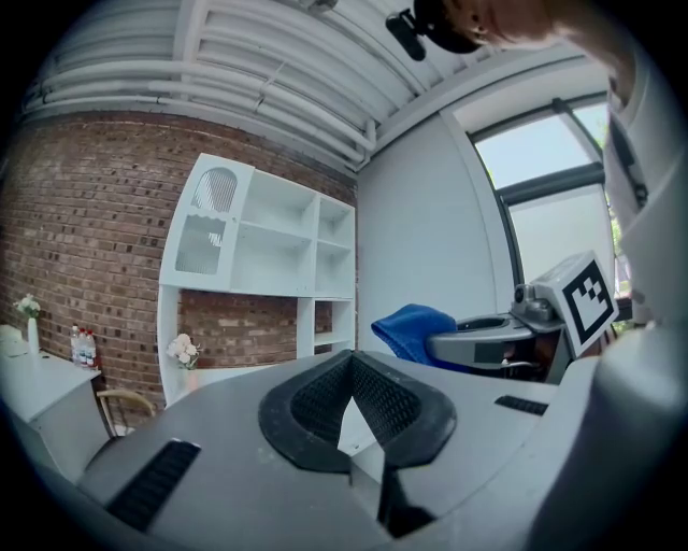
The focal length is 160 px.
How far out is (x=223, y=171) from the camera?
0.580m

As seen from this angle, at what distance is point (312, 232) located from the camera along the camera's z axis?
0.880 m

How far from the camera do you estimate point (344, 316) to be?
3.317 ft

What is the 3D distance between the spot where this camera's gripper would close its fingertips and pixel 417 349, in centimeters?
7.6

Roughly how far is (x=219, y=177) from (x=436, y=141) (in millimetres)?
1448

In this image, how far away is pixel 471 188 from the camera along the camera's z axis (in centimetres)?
76.3

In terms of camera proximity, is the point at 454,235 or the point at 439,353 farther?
the point at 454,235

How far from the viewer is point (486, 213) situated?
2.233ft

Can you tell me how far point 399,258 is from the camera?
113.0 centimetres

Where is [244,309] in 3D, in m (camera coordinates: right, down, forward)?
(-0.608, 0.213, 0.860)

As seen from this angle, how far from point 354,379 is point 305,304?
2.730 ft

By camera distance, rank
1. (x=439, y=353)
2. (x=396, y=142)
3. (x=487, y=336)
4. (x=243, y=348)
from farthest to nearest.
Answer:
(x=396, y=142)
(x=243, y=348)
(x=439, y=353)
(x=487, y=336)

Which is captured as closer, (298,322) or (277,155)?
(298,322)

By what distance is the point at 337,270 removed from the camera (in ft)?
3.688

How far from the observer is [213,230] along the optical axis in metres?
0.553

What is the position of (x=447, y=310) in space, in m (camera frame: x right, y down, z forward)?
(0.575, 0.210, 0.826)

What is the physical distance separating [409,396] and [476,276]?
942 millimetres

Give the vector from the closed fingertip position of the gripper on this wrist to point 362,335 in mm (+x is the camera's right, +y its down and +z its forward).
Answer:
(125, 458, 1181)

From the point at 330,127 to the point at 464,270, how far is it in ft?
4.580

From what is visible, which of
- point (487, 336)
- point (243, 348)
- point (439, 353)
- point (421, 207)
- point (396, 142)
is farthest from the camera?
point (396, 142)

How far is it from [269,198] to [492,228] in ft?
4.235

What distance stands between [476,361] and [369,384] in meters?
0.107

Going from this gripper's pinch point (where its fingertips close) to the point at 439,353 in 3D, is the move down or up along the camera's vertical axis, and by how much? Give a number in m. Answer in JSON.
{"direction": "down", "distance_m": 0.025}

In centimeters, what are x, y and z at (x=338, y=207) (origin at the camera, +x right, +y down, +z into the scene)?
(-5.8, -44.6, 103.7)

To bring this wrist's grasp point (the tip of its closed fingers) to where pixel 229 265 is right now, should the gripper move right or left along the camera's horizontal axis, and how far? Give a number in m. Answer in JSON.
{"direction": "left", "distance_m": 0.491}

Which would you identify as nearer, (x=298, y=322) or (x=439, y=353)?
(x=439, y=353)

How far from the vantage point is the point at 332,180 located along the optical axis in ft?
4.626
